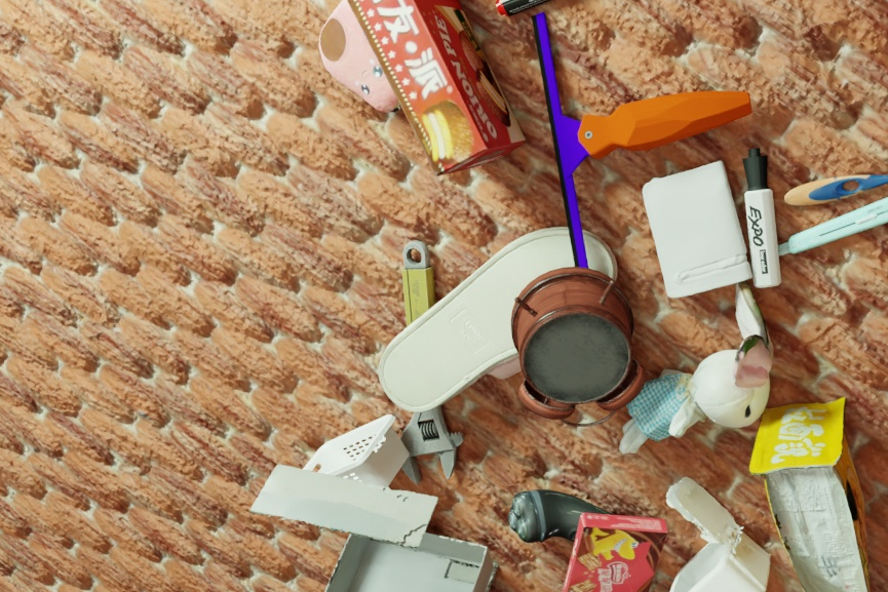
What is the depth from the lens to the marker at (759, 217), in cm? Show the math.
Opposite edges: (753, 148), (767, 287)
Real size across the view: about 12.9 cm
Size in pixels = sqrt((767 - 753)^2 + (287 - 148)^2) = 140 px
Focal length: about 940 px
Depth = focal length * real size / size in pixels = 940 * 12.9 / 140 = 86.6 cm
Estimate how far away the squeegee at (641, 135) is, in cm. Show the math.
Opposite edges: (539, 13), (587, 266)
Real size across the view: about 23.3 cm
Size in pixels = sqrt((587 - 539)^2 + (266 - 13)^2) = 258 px
Depth = focal length * real size / size in pixels = 940 * 23.3 / 258 = 84.9 cm
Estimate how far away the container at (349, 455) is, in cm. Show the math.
Opposite edges: (306, 471), (396, 430)
Real size across the view: about 10.7 cm
Size in pixels = sqrt((396 - 306)^2 + (471 - 430)^2) = 99 px
Depth = focal length * real size / size in pixels = 940 * 10.7 / 99 = 101.6 cm
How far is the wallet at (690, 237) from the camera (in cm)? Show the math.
Opposite edges: (681, 171), (711, 290)
Real size across the view: about 11.4 cm
Size in pixels = sqrt((711 - 681)^2 + (290 - 171)^2) = 123 px
Depth = focal length * real size / size in pixels = 940 * 11.4 / 123 = 87.1 cm
